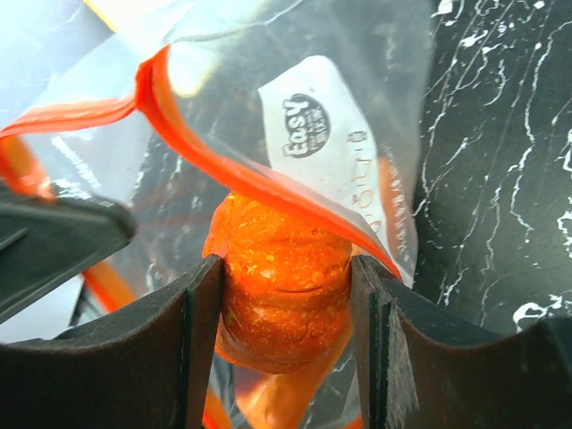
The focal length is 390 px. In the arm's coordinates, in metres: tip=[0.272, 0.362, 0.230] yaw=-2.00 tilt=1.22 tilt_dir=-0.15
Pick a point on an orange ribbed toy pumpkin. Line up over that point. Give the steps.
Orange ribbed toy pumpkin: pixel (284, 316)
Where the gripper would land: (288, 263)
Offset right in the image: about 0.006 m
Offset up in the image: about -0.020 m
Image right, in the arm's axes = (cos(yaw), sin(yaw)) = (cos(-2.00), sin(-2.00)) = (-0.416, -0.909)
Image up, in the arm's axes = (-sin(yaw), cos(yaw)) = (0.909, -0.416)
Move = offset right * image right + offset up * image up = 0.006 * (-0.416, -0.909) + (-0.020) * (0.909, -0.416) = (-0.021, 0.003) m
Target = tip + move = (0.272, 0.362) + (-0.021, 0.003) = (0.251, 0.365) m
Length of the move = sqrt((-0.021)^2 + 0.003^2) = 0.021 m
Lined up before moving (within 0.02 m)? 0.021 >= 0.02, so no
